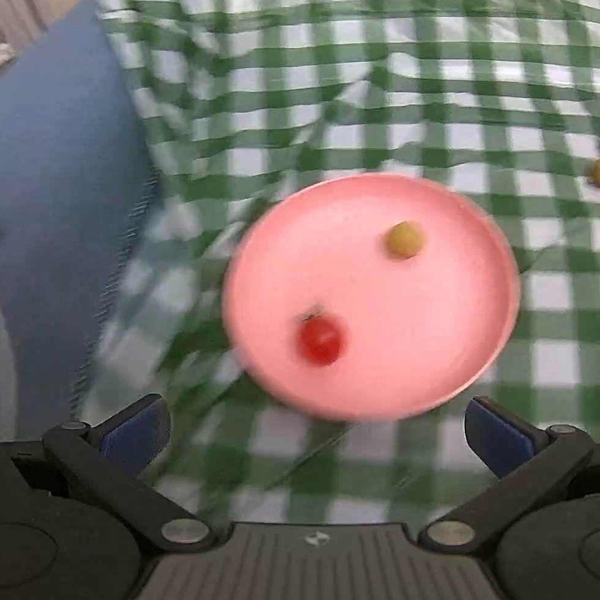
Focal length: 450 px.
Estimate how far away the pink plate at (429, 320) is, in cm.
30.7
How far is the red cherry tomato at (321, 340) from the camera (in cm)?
28.9
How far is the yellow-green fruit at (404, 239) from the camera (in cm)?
33.5
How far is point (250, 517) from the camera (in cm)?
25.0
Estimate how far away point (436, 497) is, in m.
0.245
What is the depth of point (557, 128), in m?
0.390
